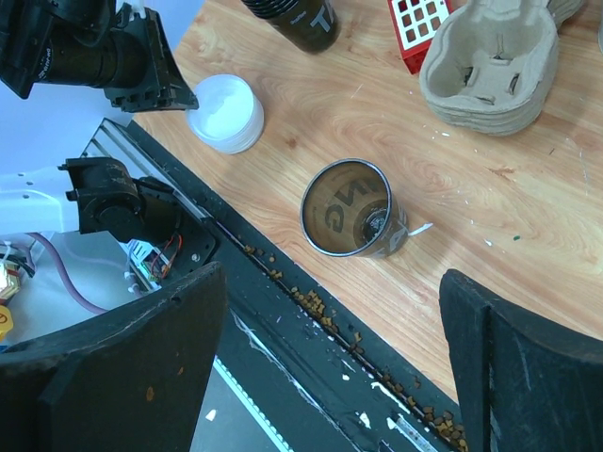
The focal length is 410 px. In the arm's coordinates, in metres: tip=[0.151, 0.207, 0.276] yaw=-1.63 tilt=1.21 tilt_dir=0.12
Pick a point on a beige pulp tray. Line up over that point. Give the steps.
Beige pulp tray: pixel (486, 75)
Spot straight below the gripper: (467, 315)
Gap right in the image ≈ 0.045 m
Gap up in the image ≈ 0.218 m
Image right, in the arm's axes = (cos(yaw), sin(yaw)) = (cos(-1.63), sin(-1.63)) = (-0.059, -0.998)
Image up, in the arm's axes = (-sin(yaw), cos(yaw)) = (0.998, -0.059)
Move = gap right · image right + gap up · image up = 0.045 · (-0.059, -0.998) + 0.218 · (0.998, -0.059) = (0.215, -0.058) m
New position = tip + move = (0.151, 0.207) + (0.215, -0.058) = (0.366, 0.149) m
Length of the move = √(0.215² + (-0.058)²) = 0.223 m
Already lined up (within 0.02 m)? 0.223 ≥ 0.02, so no
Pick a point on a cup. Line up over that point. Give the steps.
Cup: pixel (226, 122)
Spot straight below the gripper: (467, 315)
Gap right in the image ≈ -0.268 m
Gap up in the image ≈ 0.247 m
Image right, in the arm's axes = (cos(yaw), sin(yaw)) = (cos(-1.63), sin(-1.63)) = (-0.059, -0.998)
Image up, in the arm's axes = (-sin(yaw), cos(yaw)) = (0.998, -0.059)
Move = gap right · image right + gap up · image up = -0.268 · (-0.059, -0.998) + 0.247 · (0.998, -0.059) = (0.262, 0.253) m
New position = tip + move = (0.151, 0.207) + (0.262, 0.253) = (0.413, 0.460) m
Length of the move = √(0.262² + 0.253²) = 0.364 m
Already lined up (within 0.02 m)? 0.364 ≥ 0.02, so no
